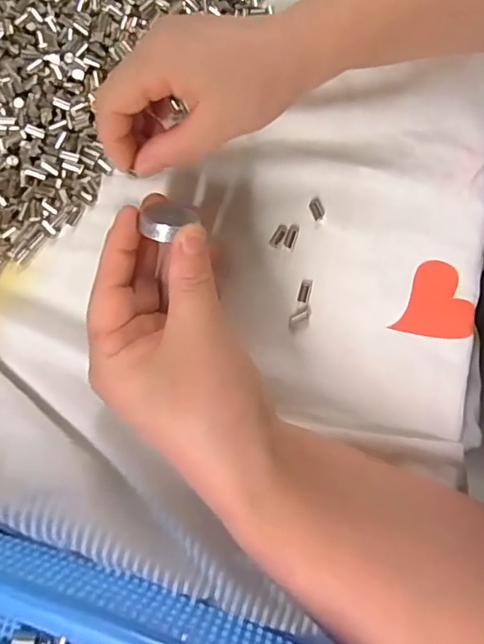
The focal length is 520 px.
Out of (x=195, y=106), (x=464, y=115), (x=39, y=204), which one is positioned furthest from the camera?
(x=39, y=204)

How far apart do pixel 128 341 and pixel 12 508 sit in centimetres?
9.7

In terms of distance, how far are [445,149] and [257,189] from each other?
0.117m

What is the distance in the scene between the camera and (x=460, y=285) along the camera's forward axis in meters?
0.289

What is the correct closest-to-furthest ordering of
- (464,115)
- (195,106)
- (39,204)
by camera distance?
(195,106) → (464,115) → (39,204)

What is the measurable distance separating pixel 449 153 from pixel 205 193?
149mm

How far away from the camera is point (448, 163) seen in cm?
28.3

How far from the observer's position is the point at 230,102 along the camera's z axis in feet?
0.773

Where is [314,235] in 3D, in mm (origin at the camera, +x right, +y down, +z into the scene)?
(43, -53, 302)

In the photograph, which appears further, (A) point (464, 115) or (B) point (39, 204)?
(B) point (39, 204)

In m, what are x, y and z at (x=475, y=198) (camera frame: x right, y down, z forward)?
(0.137, -0.072, 0.283)

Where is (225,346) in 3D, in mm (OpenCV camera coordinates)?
(-6, 5, 252)

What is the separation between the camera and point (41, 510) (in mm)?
297

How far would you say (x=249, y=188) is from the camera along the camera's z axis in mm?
304

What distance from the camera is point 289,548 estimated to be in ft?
0.830

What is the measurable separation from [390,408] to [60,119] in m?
0.255

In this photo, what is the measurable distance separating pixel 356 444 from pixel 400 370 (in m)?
0.044

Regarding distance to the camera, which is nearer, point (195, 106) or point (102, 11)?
point (195, 106)

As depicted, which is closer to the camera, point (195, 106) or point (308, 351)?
point (195, 106)

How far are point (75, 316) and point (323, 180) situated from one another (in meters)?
0.162

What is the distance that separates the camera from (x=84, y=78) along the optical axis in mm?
303

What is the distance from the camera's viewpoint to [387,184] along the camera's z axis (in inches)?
11.44

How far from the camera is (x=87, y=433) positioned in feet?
1.025
